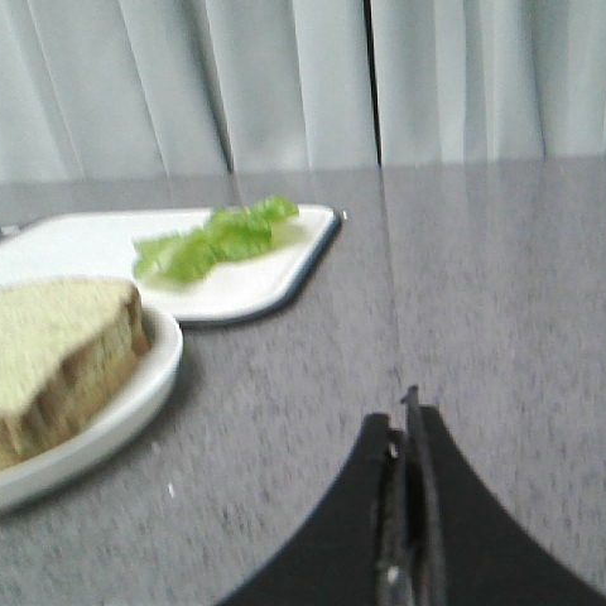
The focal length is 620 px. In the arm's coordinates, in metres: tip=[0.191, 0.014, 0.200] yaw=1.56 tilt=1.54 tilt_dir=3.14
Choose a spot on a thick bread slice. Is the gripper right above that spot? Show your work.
Thick bread slice: pixel (68, 337)
Where the gripper would land: below the picture
Offset right in the picture ≈ -0.171 m
Offset up in the picture ≈ 0.180 m
Picture right, in the arm's axes = (cos(yaw), sin(yaw)) = (cos(1.56), sin(1.56)) = (0.011, 1.000)
Picture up, in the arm's axes = (-sin(yaw), cos(yaw)) = (-1.000, 0.011)
Move = offset right × picture right + offset up × picture up = -0.171 × (0.011, 1.000) + 0.180 × (-1.000, 0.011) = (-0.182, -0.169) m
New position = tip + move = (0.191, 0.014) + (-0.182, -0.169) = (0.009, -0.155) m
Distance to move = √((-0.182)² + (-0.169)²) = 0.248 m
Lined up (within 0.02 m)? 0.248 ≥ 0.02, so no
